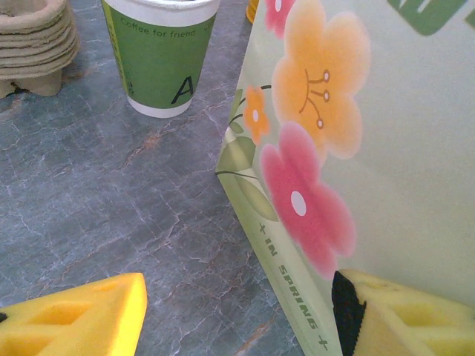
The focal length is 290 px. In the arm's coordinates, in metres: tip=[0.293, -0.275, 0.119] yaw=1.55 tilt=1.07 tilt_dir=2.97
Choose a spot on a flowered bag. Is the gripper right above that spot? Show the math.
Flowered bag: at (345, 170)
Spot straight below the gripper: (194, 329)
Error right in the image: about 0.032 m
Error up in the image: about 0.034 m
Image right, in the arm's axes = (cos(yaw), sin(yaw)) = (cos(1.55), sin(1.55)) = (0.021, 1.000)
Image up, in the arm's axes = (-sin(yaw), cos(yaw)) = (-1.000, 0.021)
Move = error right * image right + error up * image up = 0.032 * (0.021, 1.000) + 0.034 * (-1.000, 0.021) = (-0.033, 0.033) m
Goal = tip + move = (0.293, -0.275) + (-0.033, 0.033) = (0.260, -0.242) m
Length of the move = sqrt((-0.033)^2 + 0.033^2) = 0.047 m
Lined up (within 0.02 m)? 0.047 >= 0.02, so no
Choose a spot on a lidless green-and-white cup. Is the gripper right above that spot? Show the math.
Lidless green-and-white cup: at (159, 36)
Spot straight below the gripper: (194, 329)
Error right in the image: about -0.046 m
Error up in the image: about 0.157 m
Image right, in the arm's axes = (cos(yaw), sin(yaw)) = (cos(1.55), sin(1.55)) = (0.021, 1.000)
Image up, in the arm's axes = (-sin(yaw), cos(yaw)) = (-1.000, 0.021)
Move = error right * image right + error up * image up = -0.046 * (0.021, 1.000) + 0.157 * (-1.000, 0.021) = (-0.158, -0.043) m
Goal = tip + move = (0.293, -0.275) + (-0.158, -0.043) = (0.135, -0.318) m
Length of the move = sqrt((-0.158)^2 + (-0.043)^2) = 0.164 m
Lined up (within 0.02 m)? 0.164 >= 0.02, so no
